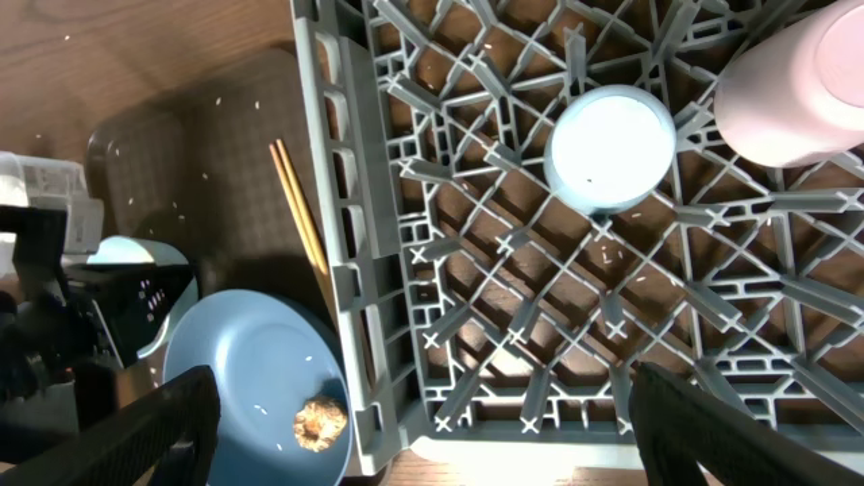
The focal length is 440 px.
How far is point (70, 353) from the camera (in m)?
0.301
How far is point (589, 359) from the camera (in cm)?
32.1
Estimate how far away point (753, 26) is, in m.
0.259
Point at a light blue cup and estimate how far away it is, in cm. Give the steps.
Location: (610, 146)
Opposite edges: (560, 117), (658, 182)
Apparent span = √((658 − 560)² + (182 − 117)²) = 118 px
Real span ≈ 5.6 cm
Depth = focal length × real span ÷ apparent span = 440 × 5.6 ÷ 118 = 20.9 cm
